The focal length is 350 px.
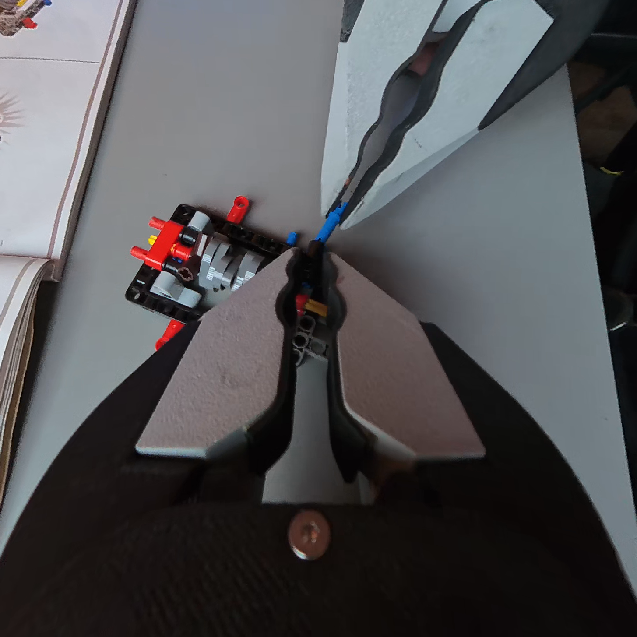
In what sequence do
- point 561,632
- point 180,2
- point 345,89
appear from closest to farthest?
point 561,632 < point 345,89 < point 180,2

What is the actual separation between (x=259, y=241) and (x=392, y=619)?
153mm

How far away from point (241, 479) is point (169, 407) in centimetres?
2.1

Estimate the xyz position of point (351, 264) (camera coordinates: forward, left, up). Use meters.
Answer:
(0.184, -0.017, 0.030)

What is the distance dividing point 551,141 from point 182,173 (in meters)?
0.223

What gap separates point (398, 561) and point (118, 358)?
0.512 ft

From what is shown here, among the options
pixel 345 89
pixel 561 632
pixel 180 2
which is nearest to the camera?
pixel 561 632

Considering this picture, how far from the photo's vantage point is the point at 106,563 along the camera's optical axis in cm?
5.0

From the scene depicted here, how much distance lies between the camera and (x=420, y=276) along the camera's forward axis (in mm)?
184

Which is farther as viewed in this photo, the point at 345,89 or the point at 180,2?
the point at 180,2

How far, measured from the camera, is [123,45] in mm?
209

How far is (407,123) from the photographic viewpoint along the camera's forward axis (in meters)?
0.131

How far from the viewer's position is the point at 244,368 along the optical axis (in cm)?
8.2

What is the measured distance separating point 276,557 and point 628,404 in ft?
0.824

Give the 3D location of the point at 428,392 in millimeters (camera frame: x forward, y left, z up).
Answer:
(78, -24, -15)

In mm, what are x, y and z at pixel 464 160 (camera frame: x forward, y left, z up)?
(203, -87, 96)

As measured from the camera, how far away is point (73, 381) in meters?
0.162

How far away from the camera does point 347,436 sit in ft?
0.243

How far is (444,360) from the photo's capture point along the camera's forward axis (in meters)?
0.086

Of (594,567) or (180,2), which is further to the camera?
(180,2)

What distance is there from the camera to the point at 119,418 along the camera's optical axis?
7.2 centimetres
